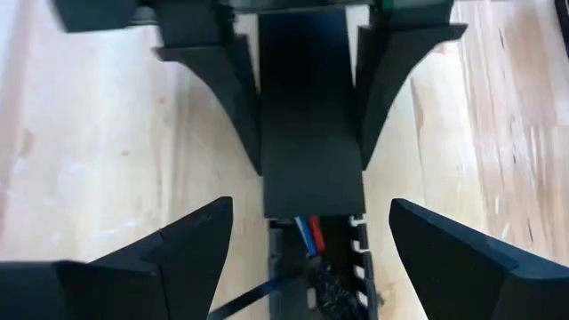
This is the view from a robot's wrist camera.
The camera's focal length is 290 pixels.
### Are the gripper and the flat black cover seen at x=311, y=133 aligned to within 0.9cm?
No

### If the end effector travels 2cm straight along where it's pointed, does it stop short of the flat black cover seen at x=311, y=133?
Yes

